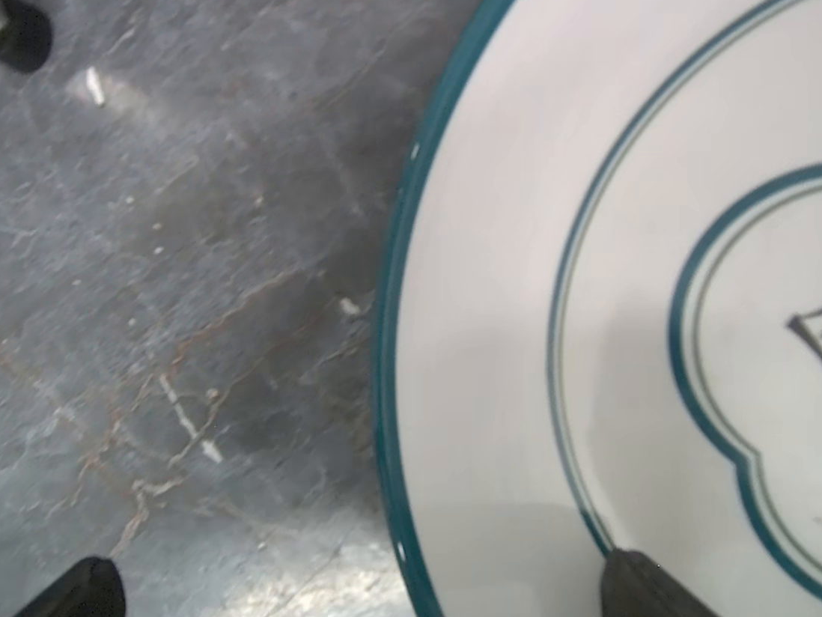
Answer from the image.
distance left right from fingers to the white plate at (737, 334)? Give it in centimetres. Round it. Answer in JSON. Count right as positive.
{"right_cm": 7}

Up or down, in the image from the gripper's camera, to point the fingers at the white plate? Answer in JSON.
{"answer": "up"}

